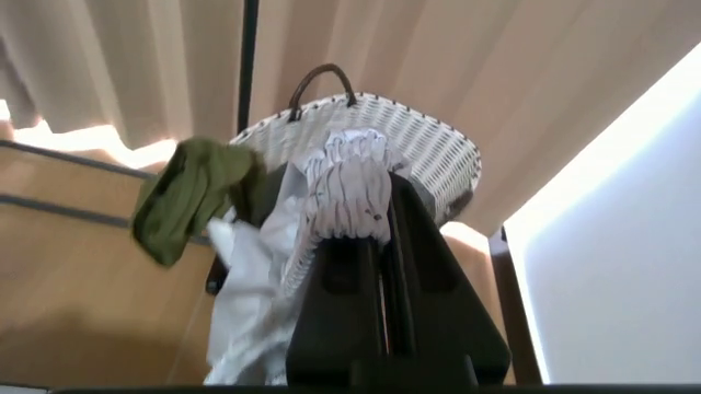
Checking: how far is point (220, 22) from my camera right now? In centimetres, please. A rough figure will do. about 76 cm
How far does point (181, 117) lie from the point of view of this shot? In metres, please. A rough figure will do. about 0.93 m
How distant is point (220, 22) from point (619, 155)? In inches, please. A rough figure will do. about 38 in
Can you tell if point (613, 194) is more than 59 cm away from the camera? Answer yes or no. yes
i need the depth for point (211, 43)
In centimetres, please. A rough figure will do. about 78 cm
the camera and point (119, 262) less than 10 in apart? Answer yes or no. no
